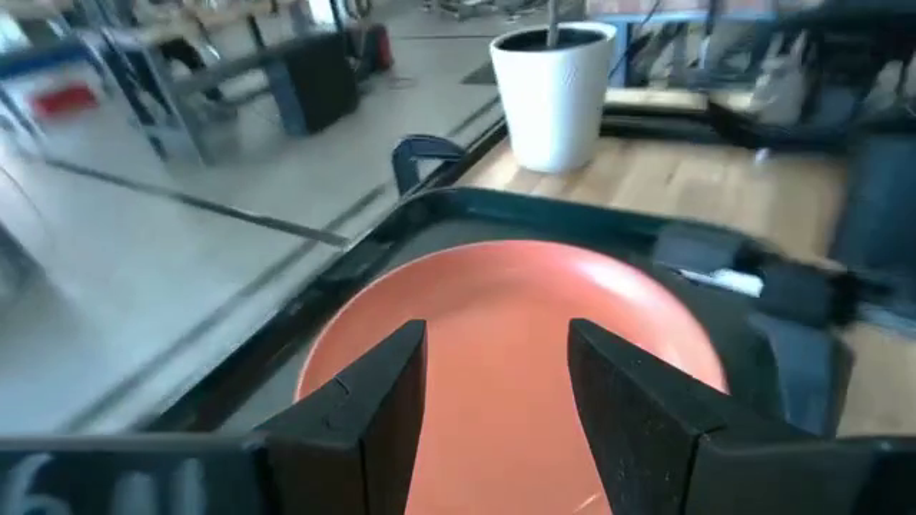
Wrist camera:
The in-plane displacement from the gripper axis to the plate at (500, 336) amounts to 0.02 meters right and 0.11 meters down.
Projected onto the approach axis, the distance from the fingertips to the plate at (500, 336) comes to 0.21 meters.
